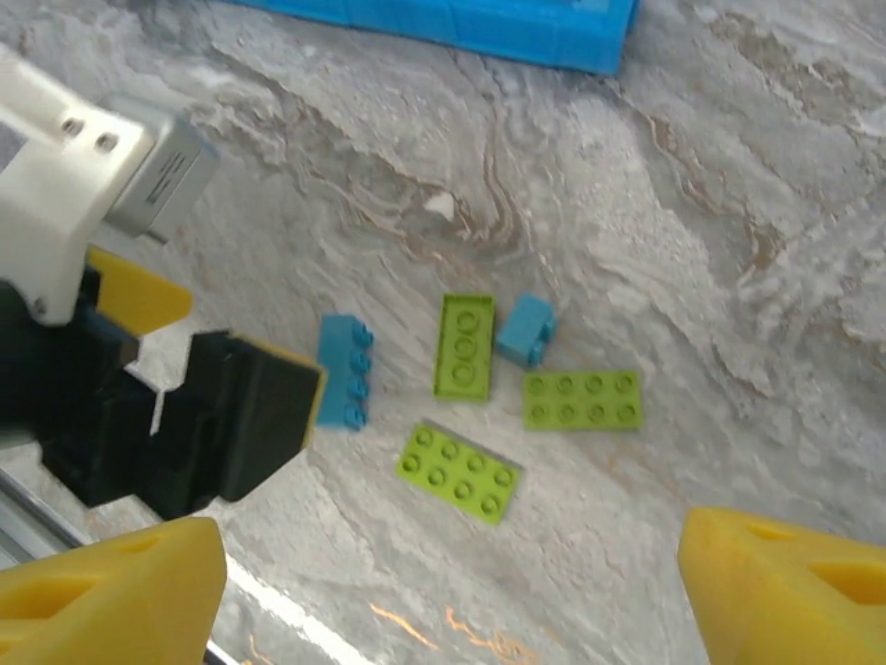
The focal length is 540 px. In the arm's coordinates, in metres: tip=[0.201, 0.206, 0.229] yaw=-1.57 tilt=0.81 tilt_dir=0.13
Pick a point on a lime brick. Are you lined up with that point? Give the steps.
Lime brick: at (438, 463)
Spot straight below the gripper: (506, 537)
Error right in the picture: about -0.034 m
Error up in the picture: about 0.039 m
Picture right, in the arm's axes = (cos(yaw), sin(yaw)) = (cos(-1.57), sin(-1.57)) = (0.001, -1.000)
Picture up, in the arm's axes = (-sin(yaw), cos(yaw)) = (1.000, 0.001)
Move = error right * picture right + error up * picture up = -0.034 * (0.001, -1.000) + 0.039 * (1.000, 0.001) = (0.039, 0.034) m
Goal = tip + move = (0.201, 0.206) + (0.039, 0.034) = (0.240, 0.240) m
Length of the move = sqrt(0.039^2 + 0.034^2) = 0.052 m
Lined up (within 0.02 m)? 0.052 >= 0.02, so no
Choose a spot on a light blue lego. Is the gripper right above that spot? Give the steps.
Light blue lego: at (346, 338)
Spot straight below the gripper: (506, 537)
Error right in the picture: about -0.082 m
Error up in the picture: about 0.106 m
Picture right, in the arm's axes = (cos(yaw), sin(yaw)) = (cos(-1.57), sin(-1.57)) = (0.001, -1.000)
Picture up, in the arm's axes = (-sin(yaw), cos(yaw)) = (1.000, 0.001)
Move = error right * picture right + error up * picture up = -0.082 * (0.001, -1.000) + 0.106 * (1.000, 0.001) = (0.106, 0.082) m
Goal = tip + move = (0.201, 0.206) + (0.106, 0.082) = (0.307, 0.288) m
Length of the move = sqrt(0.106^2 + 0.082^2) = 0.134 m
Lined up (within 0.02 m)? 0.134 >= 0.02, so no
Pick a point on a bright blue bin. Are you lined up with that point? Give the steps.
Bright blue bin: at (579, 35)
Spot straight below the gripper: (506, 537)
Error right in the picture: about 0.063 m
Error up in the picture: about 0.283 m
Picture right, in the arm's axes = (cos(yaw), sin(yaw)) = (cos(-1.57), sin(-1.57)) = (0.001, -1.000)
Picture up, in the arm's axes = (-sin(yaw), cos(yaw)) = (1.000, 0.001)
Move = error right * picture right + error up * picture up = 0.063 * (0.001, -1.000) + 0.283 * (1.000, 0.001) = (0.283, -0.063) m
Goal = tip + move = (0.201, 0.206) + (0.283, -0.063) = (0.484, 0.143) m
Length of the move = sqrt(0.283^2 + (-0.063)^2) = 0.290 m
Lined up (within 0.02 m)? 0.290 >= 0.02, so no
